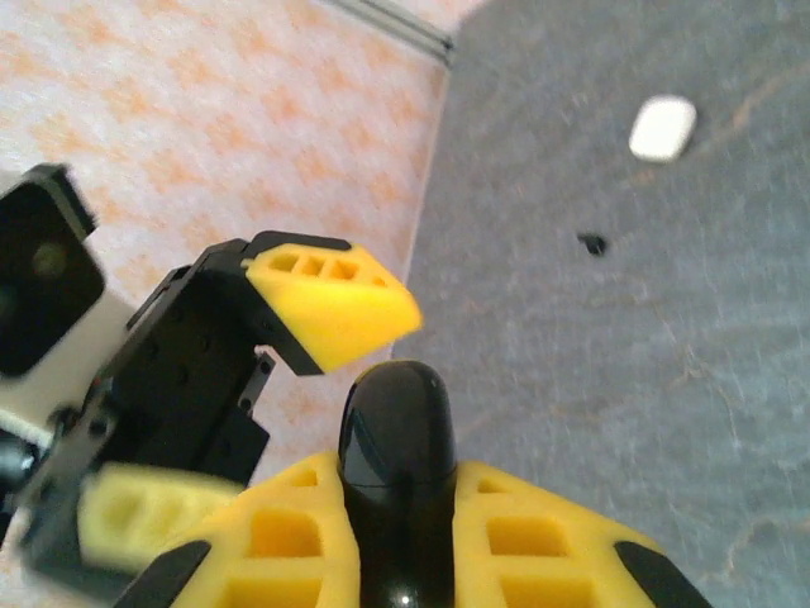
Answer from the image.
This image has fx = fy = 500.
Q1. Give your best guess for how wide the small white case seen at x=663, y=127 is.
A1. 4.5 centimetres or so.

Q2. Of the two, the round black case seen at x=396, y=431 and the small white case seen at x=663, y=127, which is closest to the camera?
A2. Looks like the round black case.

